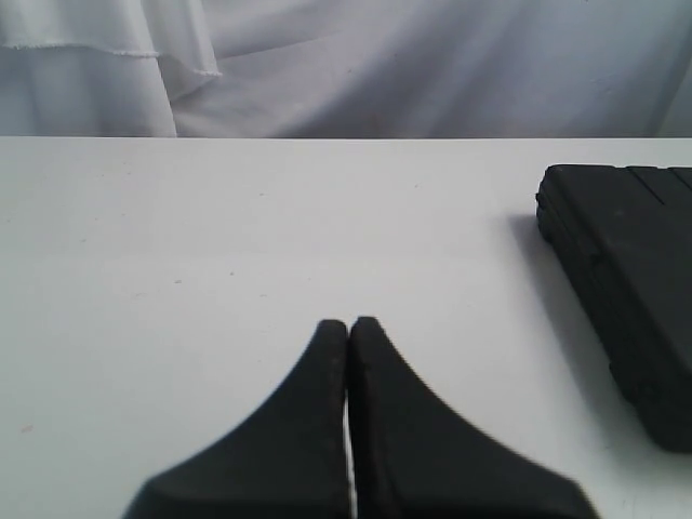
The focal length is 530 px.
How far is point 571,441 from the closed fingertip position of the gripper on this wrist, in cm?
24.1

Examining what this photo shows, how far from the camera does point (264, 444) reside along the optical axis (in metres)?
0.067

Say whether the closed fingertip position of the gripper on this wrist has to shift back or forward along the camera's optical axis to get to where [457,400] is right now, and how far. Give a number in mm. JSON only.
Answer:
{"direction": "forward", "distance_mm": 210}

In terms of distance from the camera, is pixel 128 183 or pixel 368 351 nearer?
pixel 368 351

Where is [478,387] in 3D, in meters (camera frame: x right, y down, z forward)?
(0.085, 0.096, 0.337)

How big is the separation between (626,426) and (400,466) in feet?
1.016

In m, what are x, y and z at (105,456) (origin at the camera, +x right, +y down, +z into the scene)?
(-0.132, 0.123, 0.298)

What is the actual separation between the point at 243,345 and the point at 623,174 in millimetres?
349

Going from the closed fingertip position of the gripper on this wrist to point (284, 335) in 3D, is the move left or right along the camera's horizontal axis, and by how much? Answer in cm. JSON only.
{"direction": "left", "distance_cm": 4.3}

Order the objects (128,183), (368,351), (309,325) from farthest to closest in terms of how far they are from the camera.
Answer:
(128,183) → (309,325) → (368,351)

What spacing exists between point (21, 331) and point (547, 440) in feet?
1.171

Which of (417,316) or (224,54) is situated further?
(224,54)

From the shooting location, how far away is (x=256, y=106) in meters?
0.873

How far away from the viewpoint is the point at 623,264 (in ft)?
1.158

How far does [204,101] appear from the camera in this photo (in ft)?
2.860

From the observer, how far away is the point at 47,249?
0.467 metres

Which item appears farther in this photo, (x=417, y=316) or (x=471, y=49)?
(x=471, y=49)

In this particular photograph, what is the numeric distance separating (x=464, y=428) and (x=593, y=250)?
345 millimetres

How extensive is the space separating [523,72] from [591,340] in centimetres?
59.7

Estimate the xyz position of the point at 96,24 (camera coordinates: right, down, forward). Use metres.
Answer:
(-0.343, -0.293, 0.746)

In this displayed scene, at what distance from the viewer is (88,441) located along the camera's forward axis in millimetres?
306

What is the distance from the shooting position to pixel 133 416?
320 millimetres

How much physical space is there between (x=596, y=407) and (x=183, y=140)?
54.2 cm

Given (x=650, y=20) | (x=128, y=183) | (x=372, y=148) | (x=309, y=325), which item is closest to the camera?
(x=309, y=325)

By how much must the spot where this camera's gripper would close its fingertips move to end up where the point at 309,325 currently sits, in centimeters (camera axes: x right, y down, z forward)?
(-2.6, 3.4, 26.5)

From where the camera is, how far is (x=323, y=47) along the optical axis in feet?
2.722

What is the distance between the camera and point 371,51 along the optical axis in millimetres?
832
